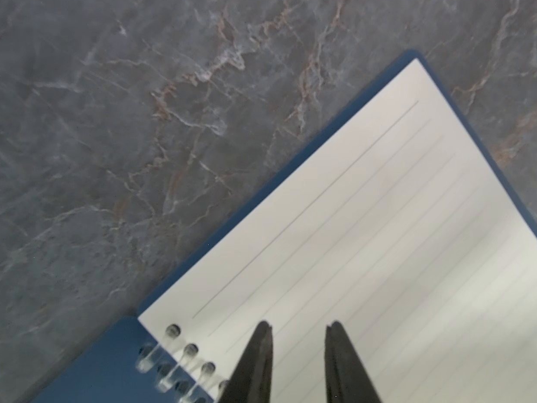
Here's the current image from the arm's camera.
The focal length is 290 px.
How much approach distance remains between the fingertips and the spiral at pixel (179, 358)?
0.7cm.
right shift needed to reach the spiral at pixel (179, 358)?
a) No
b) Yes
a
